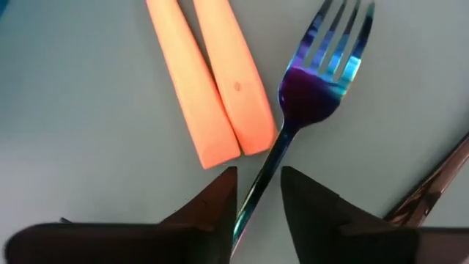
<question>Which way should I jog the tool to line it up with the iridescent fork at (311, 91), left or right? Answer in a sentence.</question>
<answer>To line up with the iridescent fork at (311, 91), the gripper must shift right.</answer>
